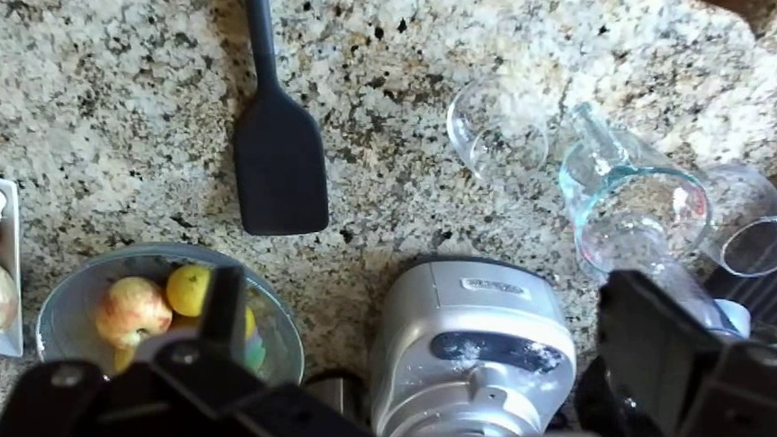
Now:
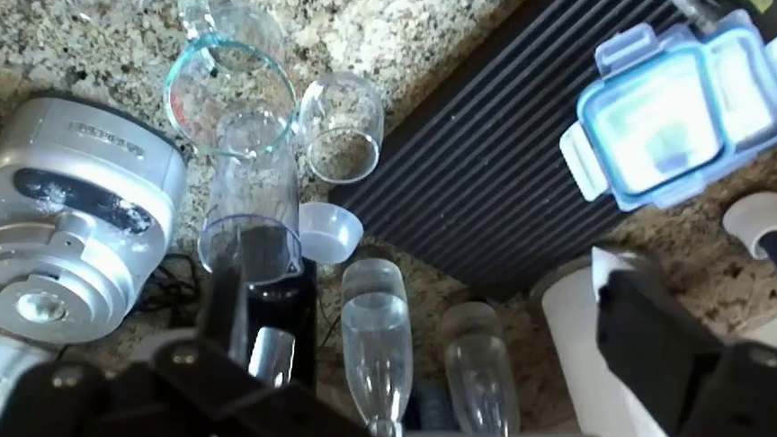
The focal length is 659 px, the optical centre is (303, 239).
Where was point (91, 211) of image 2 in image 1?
[503, 360]
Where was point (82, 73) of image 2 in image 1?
[447, 233]
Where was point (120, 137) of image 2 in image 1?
[504, 282]
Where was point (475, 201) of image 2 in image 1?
out of view
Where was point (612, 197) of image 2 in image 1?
out of view
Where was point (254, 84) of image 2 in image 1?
[616, 200]
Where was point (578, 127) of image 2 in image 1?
out of view
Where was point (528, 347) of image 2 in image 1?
out of view
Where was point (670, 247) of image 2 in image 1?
out of view
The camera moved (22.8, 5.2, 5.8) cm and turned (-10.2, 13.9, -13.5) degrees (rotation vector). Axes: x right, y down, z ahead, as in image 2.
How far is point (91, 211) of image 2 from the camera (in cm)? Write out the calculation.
Match in image 1: (503, 360)
Lens distortion: small
Without the rotation = (503, 360) rotated by (10.2, -13.9, 13.5) degrees = (318, 262)
Disparity in x = 318 − 91 = 227 px
Pixels from centre = 318 − 303 = 15 px
Depth = (focal length × move right − pixels from centre × move ahead) / disparity = (659 × 22.8 − 15 × 5.8) / 227 = (15025.2 − 87) / 227 = 14938.2 / 227 = 65.8 cm
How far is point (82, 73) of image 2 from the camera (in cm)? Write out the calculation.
Match in image 1: (447, 233)
Lens distortion: small
Without the rotation = (447, 233) rotated by (10.2, -13.9, 13.5) degrees = (298, 131)
Disparity in x = 298 − 82 = 216 px
Pixels from centre = 298 − 303 = -5 px
Depth = (focal length × move right − pixels from centre × move ahead) / disparity = (659 × 22.8 − (-5) × 5.8) / 216 = (15025.2 − (-29)) / 216 = 15054.2 / 216 = 69.7 cm
